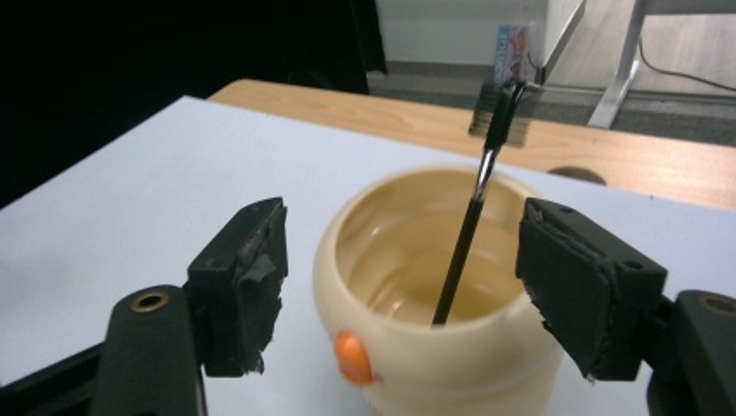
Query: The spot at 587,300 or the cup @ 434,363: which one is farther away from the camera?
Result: the cup @ 434,363
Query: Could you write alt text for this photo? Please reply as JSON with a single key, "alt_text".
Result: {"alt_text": "A robot gripper's two dark, worn fingers on either side of a cream-colored cup holding a slim black brush, on a white surface over a wooden table."}
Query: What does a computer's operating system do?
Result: It manages the computer's hardware and lets other programs run on it.
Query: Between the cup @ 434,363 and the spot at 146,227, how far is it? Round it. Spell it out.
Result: thirteen inches
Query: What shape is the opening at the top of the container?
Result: The opening is round.
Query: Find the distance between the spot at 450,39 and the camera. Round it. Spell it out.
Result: sixty-four inches
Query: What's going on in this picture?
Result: Two dark gripper fingers are positioned around a cream container with a thin black-handled brush standing in it, on a white sheet covering part of a wooden table.
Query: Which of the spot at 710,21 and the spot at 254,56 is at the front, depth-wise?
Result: the spot at 254,56
